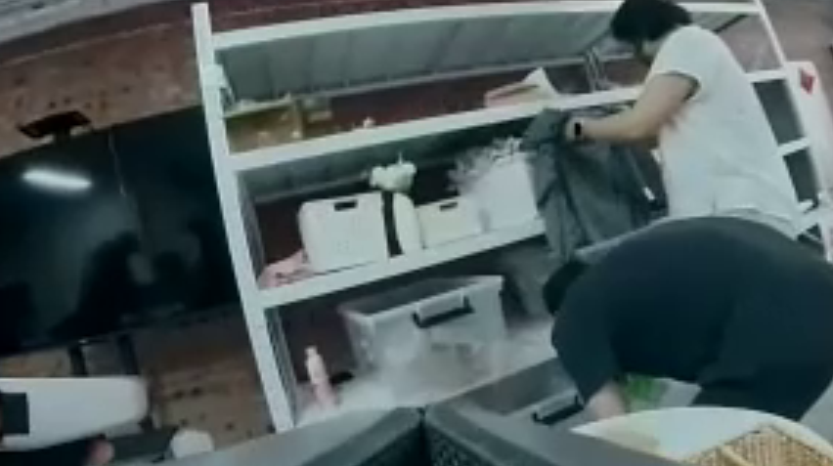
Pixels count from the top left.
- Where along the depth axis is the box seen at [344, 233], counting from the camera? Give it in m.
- 1.364 m.
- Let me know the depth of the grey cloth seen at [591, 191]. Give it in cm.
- 152.2 cm.
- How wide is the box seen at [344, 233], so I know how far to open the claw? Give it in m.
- 0.266 m.
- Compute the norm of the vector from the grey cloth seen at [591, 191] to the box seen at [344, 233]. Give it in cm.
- 86.5 cm.
